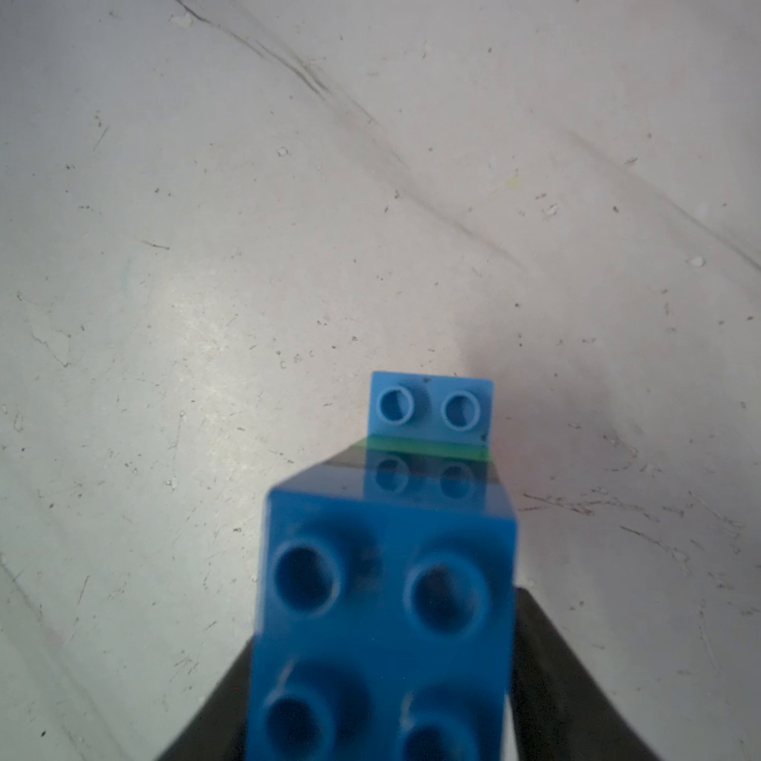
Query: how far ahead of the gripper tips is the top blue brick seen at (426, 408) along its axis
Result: Something like 3.4 cm.
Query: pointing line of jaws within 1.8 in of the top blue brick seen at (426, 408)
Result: Yes.
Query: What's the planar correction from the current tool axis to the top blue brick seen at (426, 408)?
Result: You'd move 0.6 cm to the right and 3.0 cm up.
